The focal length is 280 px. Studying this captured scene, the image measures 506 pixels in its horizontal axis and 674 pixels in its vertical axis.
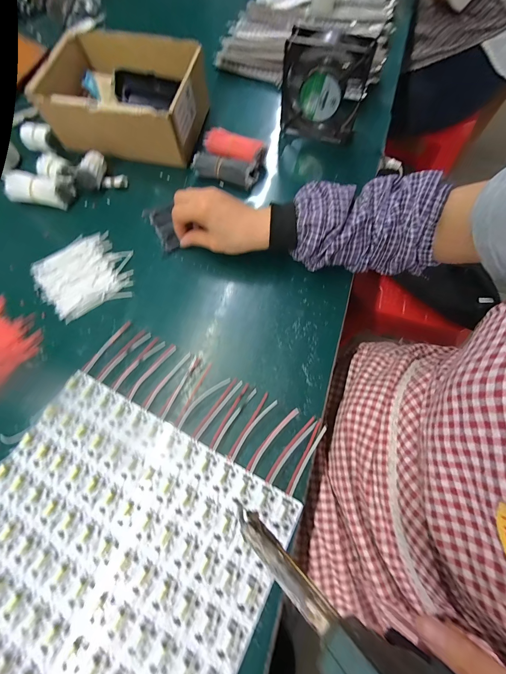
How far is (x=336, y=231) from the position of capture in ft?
1.042

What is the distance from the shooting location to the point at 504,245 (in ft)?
0.798

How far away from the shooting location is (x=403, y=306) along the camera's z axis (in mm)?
621

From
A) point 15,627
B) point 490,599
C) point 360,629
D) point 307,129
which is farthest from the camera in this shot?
point 307,129

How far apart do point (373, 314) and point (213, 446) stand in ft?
1.600

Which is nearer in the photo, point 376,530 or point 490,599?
point 490,599

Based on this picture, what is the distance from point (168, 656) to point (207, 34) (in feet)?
5.641

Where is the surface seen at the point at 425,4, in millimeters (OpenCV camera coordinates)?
(440, -851, 712)

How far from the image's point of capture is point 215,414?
31.1 centimetres

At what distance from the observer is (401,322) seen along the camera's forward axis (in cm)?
60.9

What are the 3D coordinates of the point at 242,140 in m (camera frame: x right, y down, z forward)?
(-0.017, -0.312, 0.442)

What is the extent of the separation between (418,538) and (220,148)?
56.7cm

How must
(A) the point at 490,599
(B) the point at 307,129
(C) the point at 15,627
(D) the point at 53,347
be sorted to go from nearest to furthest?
(A) the point at 490,599, (C) the point at 15,627, (D) the point at 53,347, (B) the point at 307,129

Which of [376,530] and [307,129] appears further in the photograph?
[307,129]

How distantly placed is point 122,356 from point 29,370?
0.110 meters

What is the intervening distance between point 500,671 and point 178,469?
0.865 feet

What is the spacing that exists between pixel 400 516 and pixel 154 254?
1.417ft

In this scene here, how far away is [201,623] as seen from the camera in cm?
24.2

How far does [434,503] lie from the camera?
0.751ft

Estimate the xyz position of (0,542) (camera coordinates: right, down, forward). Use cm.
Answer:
(-24.1, 19.7, 26.6)

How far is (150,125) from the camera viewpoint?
1.312 feet

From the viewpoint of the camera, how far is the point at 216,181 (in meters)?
0.440

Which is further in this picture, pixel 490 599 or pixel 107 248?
pixel 107 248
